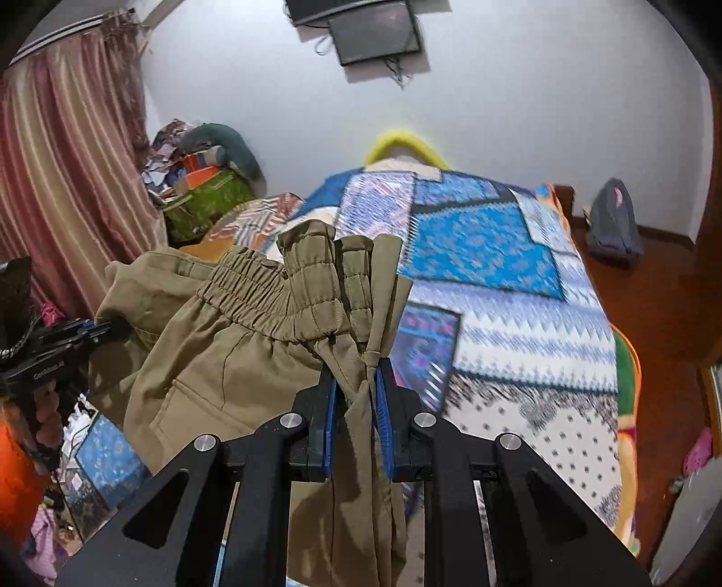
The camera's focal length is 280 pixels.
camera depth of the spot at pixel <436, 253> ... 0.432 m.
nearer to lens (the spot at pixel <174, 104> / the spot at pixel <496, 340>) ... The spot at pixel <496, 340>.
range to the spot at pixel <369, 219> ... 0.582 m.
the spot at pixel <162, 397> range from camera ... 0.167 m.
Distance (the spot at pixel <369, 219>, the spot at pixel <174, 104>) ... 1.987 m.
